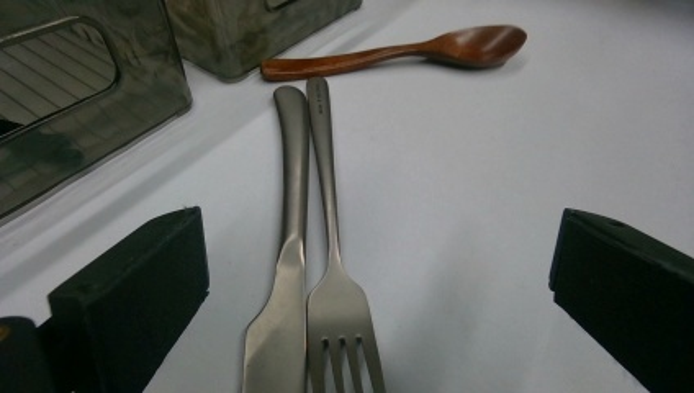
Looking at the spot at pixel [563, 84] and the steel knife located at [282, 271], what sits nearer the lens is the steel knife located at [282, 271].
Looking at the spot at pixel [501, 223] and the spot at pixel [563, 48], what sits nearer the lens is the spot at pixel [501, 223].
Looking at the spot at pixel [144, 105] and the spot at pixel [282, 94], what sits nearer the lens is the spot at pixel [144, 105].
